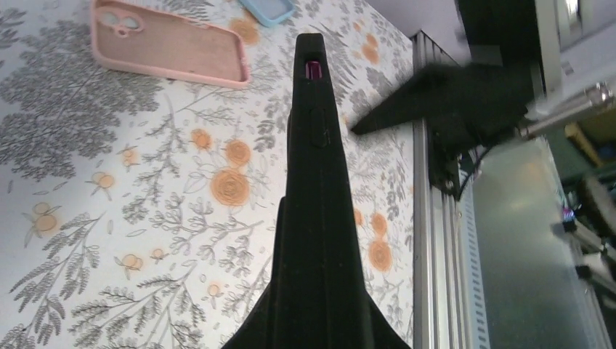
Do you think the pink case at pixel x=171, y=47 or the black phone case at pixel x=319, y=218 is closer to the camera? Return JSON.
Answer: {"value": "black phone case"}
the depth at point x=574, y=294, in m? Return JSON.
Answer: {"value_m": 0.655}
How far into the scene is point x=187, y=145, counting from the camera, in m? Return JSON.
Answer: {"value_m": 0.300}
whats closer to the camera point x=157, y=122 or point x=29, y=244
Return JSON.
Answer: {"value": "point x=29, y=244"}
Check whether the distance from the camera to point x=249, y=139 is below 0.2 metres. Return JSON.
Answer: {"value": false}
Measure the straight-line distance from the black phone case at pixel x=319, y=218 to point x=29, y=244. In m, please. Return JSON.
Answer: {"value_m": 0.243}
